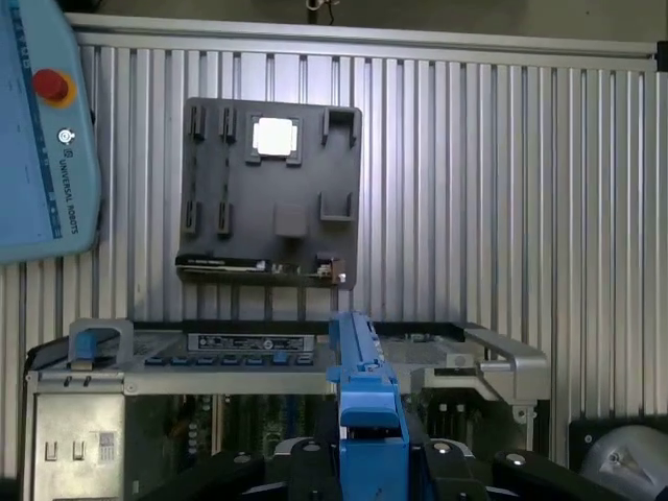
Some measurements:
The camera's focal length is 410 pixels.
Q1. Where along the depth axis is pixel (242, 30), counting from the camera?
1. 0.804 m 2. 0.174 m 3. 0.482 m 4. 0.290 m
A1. 3

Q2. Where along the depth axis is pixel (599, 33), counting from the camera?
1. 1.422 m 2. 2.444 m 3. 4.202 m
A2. 1

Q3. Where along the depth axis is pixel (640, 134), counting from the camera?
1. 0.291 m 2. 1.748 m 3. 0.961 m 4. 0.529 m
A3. 4

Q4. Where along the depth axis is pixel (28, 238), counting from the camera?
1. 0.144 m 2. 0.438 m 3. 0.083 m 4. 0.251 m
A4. 2

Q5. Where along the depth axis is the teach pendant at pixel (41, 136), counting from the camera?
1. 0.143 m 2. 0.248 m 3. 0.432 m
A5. 3

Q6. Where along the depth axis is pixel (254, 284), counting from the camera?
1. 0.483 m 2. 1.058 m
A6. 1

